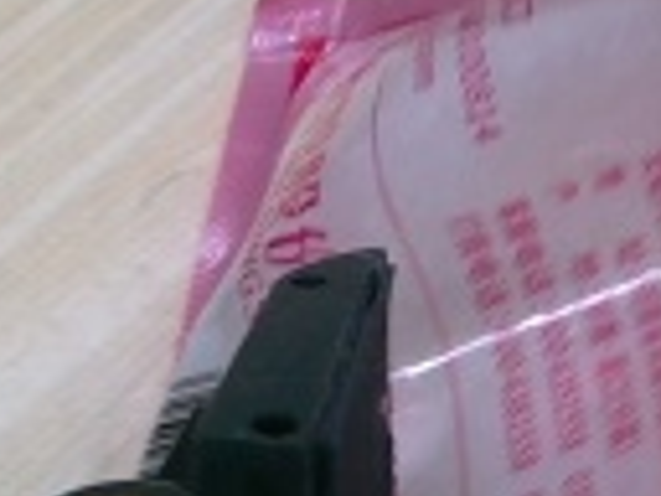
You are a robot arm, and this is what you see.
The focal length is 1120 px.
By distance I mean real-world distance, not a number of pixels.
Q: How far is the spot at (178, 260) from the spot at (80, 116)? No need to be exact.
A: They're about 3 centimeters apart.
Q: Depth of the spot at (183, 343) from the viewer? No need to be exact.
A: I'd estimate 17 centimeters.
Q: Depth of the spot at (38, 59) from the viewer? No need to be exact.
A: 20 centimeters or so.
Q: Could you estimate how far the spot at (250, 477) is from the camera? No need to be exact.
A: Close to 7 centimeters.
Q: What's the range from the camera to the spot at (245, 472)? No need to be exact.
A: Roughly 7 centimeters from the viewpoint.
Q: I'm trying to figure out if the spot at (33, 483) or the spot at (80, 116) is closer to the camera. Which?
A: The spot at (33, 483) is in front.
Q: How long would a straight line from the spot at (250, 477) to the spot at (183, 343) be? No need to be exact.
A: I'd say 10 centimeters.
